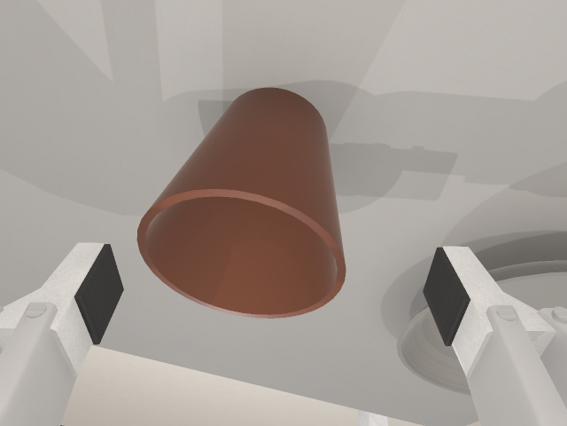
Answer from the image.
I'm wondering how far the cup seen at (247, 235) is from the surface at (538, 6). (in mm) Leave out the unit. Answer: 144
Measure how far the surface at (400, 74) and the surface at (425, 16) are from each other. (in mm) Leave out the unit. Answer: 24
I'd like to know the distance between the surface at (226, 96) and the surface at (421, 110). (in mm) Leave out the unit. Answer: 88
